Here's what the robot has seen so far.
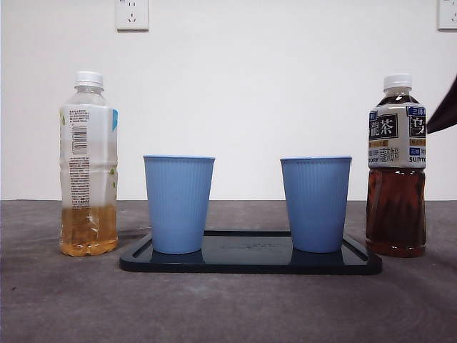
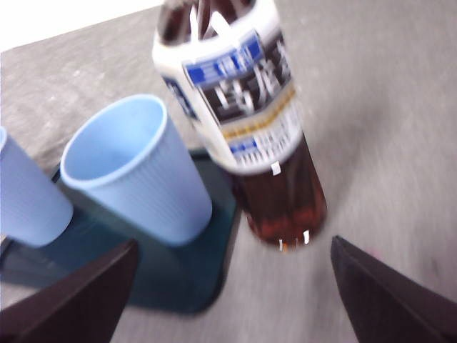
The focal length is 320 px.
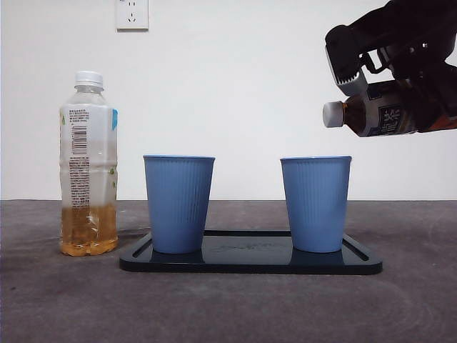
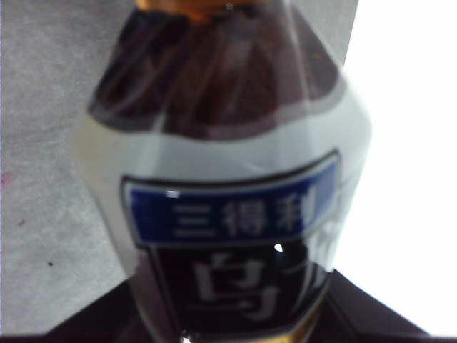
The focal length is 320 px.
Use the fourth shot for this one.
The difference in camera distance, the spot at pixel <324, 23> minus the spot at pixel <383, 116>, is -0.119m.
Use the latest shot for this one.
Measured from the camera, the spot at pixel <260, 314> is 0.103m away.
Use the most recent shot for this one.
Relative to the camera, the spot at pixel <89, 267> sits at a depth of 0.300m.
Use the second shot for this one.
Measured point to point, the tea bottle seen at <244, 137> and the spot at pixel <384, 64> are 0.263m apart.
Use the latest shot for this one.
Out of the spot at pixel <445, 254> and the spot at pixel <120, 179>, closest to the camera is the spot at pixel <120, 179>.
